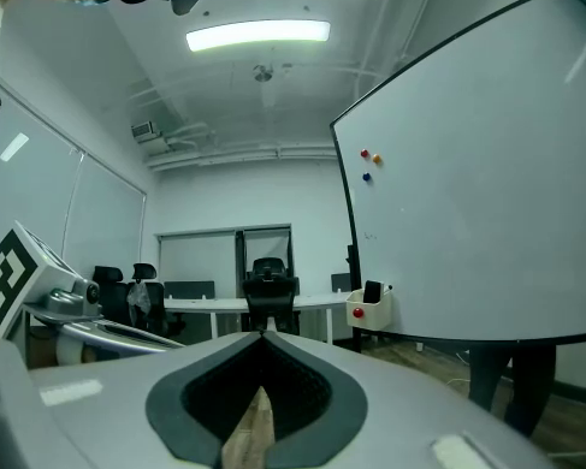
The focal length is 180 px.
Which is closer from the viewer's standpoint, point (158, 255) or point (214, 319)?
point (214, 319)

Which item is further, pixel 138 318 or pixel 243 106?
pixel 243 106

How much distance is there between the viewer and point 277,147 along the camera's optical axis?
247.1 cm

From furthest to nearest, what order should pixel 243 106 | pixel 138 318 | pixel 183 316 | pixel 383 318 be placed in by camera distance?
pixel 243 106
pixel 183 316
pixel 138 318
pixel 383 318

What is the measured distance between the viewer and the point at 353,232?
70.2cm

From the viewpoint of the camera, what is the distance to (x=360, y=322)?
520mm

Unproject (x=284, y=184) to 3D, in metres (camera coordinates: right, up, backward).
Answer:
(-0.122, 0.783, -2.812)

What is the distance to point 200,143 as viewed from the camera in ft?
7.956

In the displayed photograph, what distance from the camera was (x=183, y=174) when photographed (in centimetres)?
267.5

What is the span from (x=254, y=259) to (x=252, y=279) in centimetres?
105.0

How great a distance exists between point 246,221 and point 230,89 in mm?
1941

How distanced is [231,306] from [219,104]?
2808mm

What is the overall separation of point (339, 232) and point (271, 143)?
5.413 feet

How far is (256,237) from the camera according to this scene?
9.155ft

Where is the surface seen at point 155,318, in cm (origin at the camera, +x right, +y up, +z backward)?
(-150.5, -93.0, -154.4)

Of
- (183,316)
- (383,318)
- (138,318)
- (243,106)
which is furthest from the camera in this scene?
(243,106)

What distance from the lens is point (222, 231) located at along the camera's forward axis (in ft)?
8.663

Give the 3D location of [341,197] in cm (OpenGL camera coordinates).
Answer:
(77.0, 58.5, -289.1)

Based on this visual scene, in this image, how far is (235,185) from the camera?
2727mm

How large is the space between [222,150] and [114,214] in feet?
5.656

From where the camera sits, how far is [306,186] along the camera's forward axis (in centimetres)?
284.5

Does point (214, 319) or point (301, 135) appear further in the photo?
point (301, 135)

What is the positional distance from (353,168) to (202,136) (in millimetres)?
2589
